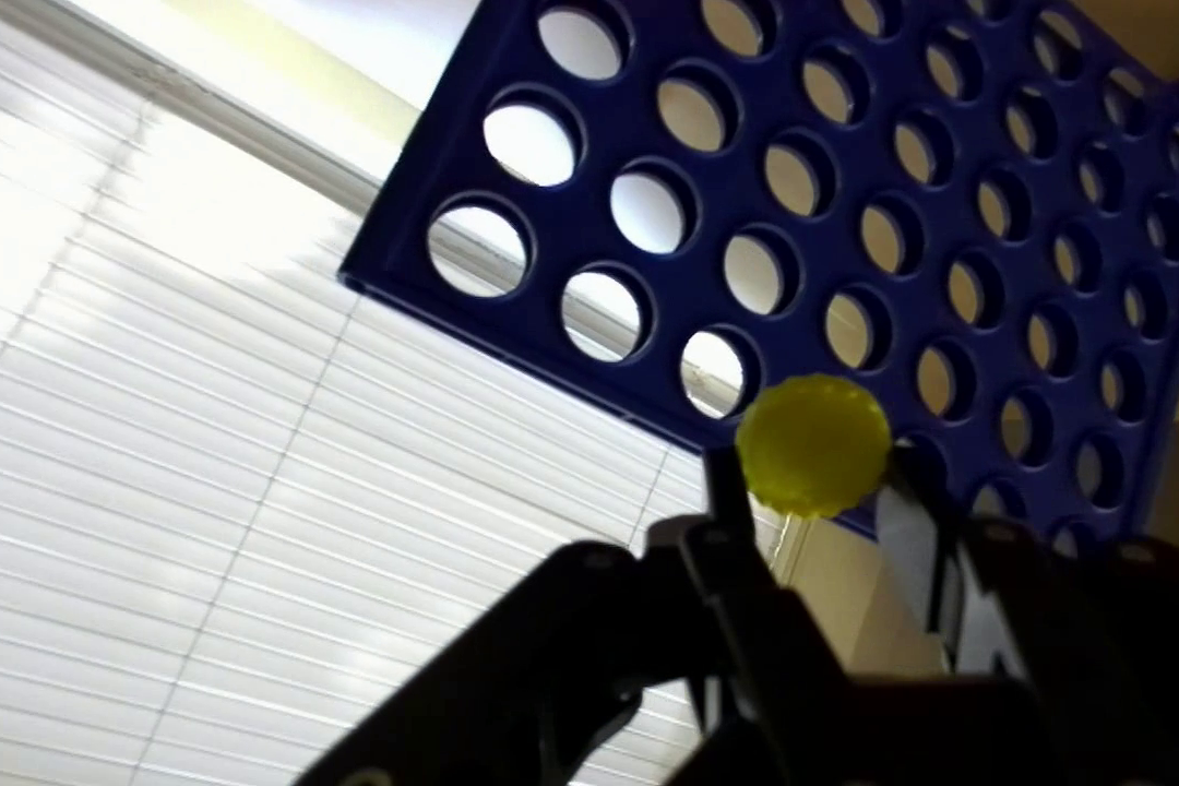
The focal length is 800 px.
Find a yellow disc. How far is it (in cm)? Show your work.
Location: (813, 445)
Endpoints: (741, 466), (887, 426)
Apparent span = sqrt((887 - 741)**2 + (466 - 426)**2) = 151 px
Physical span ~ 3.0 cm
Depth = focal length * physical span / apparent span = 800 * 3.0 / 151 = 15.9 cm
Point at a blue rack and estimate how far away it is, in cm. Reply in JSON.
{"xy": [828, 257], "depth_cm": 23.7}
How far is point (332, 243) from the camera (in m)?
0.684
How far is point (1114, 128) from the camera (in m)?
0.277
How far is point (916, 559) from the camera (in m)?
0.144
